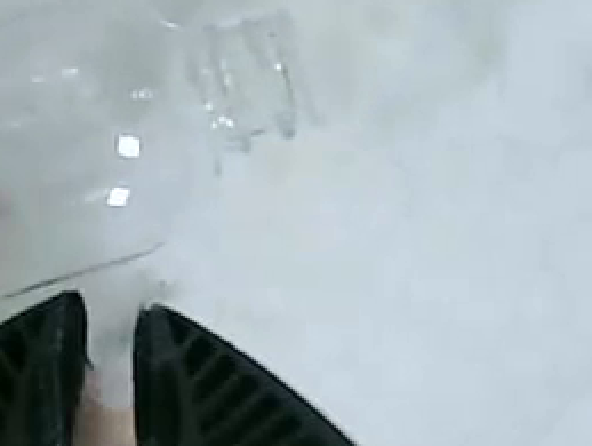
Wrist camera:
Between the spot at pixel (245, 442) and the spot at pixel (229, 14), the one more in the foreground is the spot at pixel (245, 442).
